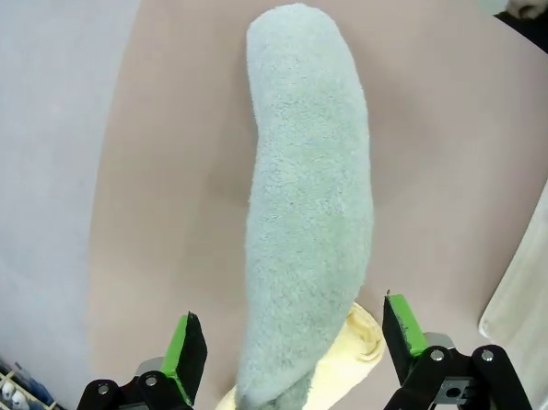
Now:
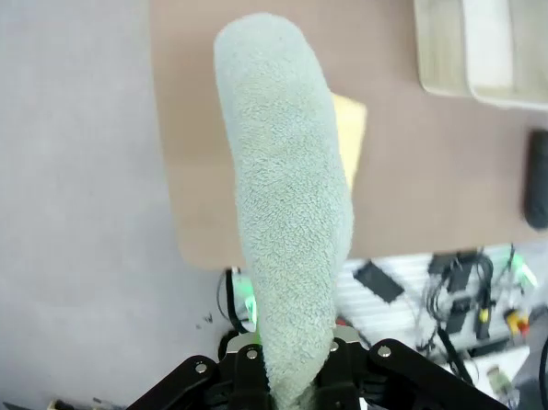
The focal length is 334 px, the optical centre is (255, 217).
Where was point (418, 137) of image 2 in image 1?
hidden
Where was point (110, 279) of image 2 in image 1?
[67, 271]
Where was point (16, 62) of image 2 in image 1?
[61, 13]
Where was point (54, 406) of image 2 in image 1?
out of view
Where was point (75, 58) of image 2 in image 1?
[117, 37]
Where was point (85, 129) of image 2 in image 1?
[97, 116]
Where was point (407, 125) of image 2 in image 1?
hidden
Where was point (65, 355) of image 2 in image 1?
[4, 313]
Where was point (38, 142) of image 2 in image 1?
[49, 106]
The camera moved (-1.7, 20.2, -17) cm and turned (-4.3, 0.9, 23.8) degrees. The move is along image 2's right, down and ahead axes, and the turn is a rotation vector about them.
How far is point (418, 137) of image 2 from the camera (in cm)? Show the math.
In image 1: hidden, so can't triangulate
Estimated depth ≈ 50.3 cm
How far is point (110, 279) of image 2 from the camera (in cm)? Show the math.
In image 1: (67, 271)
Lens distortion: too large to triangulate
Estimated depth ≈ 171.5 cm
